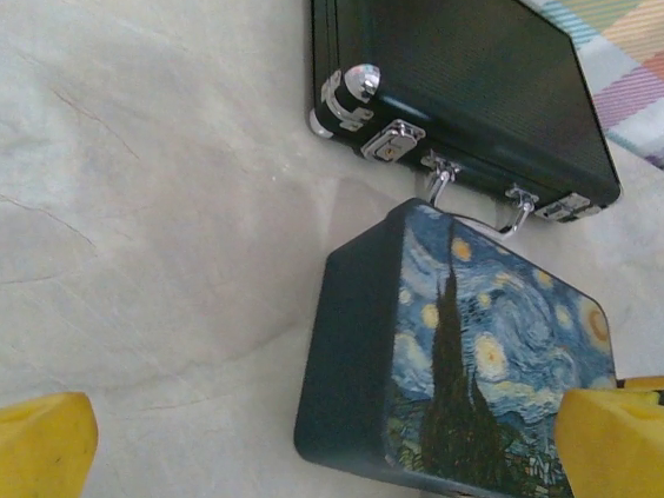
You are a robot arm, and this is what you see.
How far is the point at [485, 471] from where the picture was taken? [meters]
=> 0.197 meters
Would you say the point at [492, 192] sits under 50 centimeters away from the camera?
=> Yes
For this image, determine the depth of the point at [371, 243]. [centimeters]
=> 24.1 centimeters
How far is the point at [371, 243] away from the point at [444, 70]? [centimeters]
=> 15.1 centimeters
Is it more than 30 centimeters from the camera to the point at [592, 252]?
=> Yes
